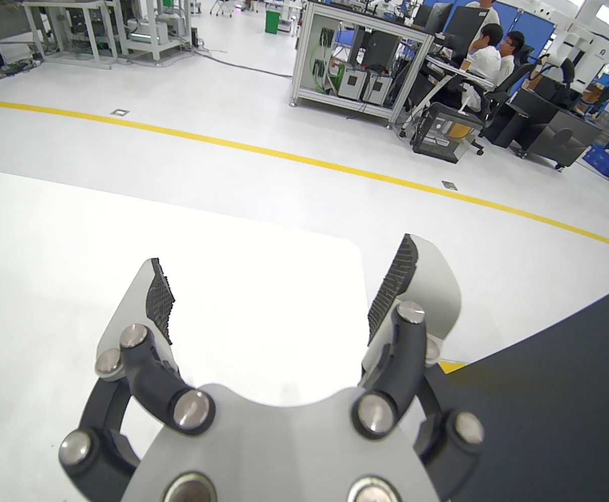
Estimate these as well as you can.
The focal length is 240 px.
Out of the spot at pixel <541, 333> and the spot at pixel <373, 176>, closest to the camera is the spot at pixel <541, 333>.
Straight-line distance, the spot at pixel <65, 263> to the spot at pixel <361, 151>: 7.4 feet.
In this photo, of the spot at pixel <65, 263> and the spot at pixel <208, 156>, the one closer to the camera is the spot at pixel <65, 263>.
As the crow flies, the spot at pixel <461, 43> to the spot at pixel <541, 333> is 8.4 feet.
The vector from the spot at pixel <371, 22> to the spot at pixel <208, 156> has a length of 6.4 feet.
